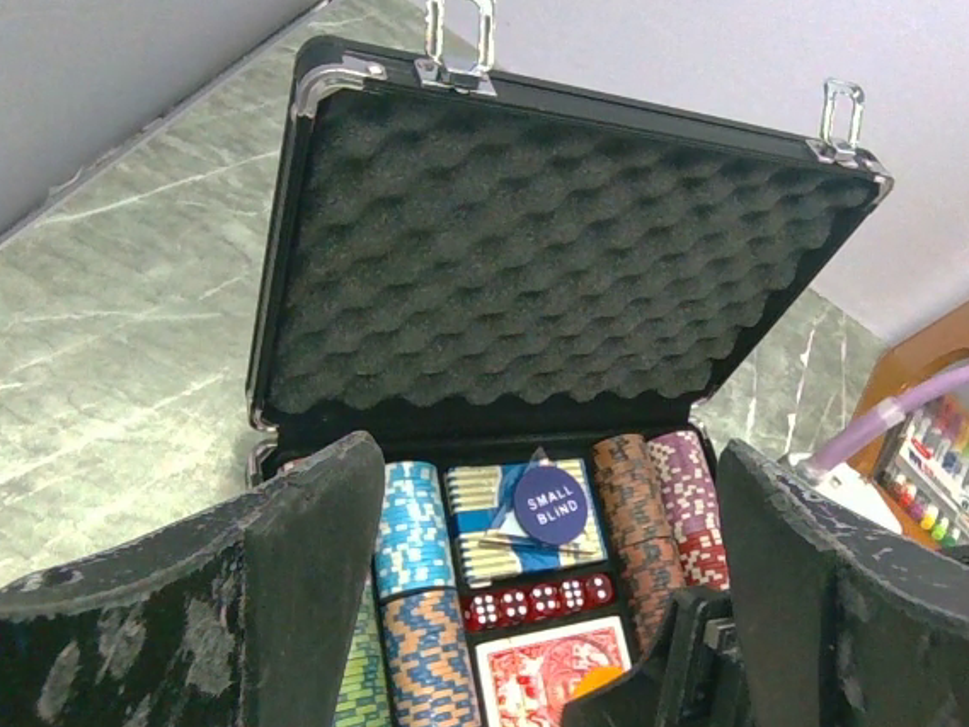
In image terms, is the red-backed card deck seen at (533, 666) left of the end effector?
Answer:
Yep.
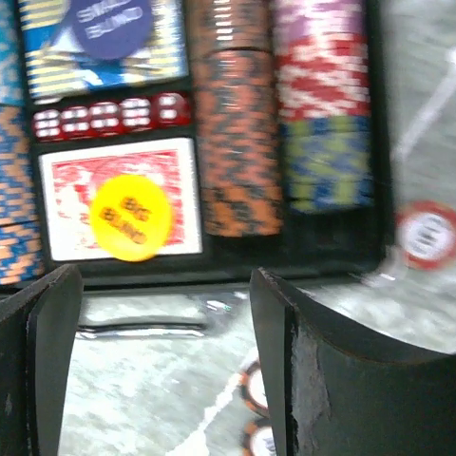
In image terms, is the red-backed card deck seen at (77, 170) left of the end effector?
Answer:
Yep.
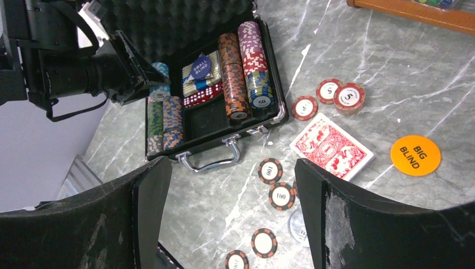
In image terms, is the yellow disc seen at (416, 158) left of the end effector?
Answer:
Nope.
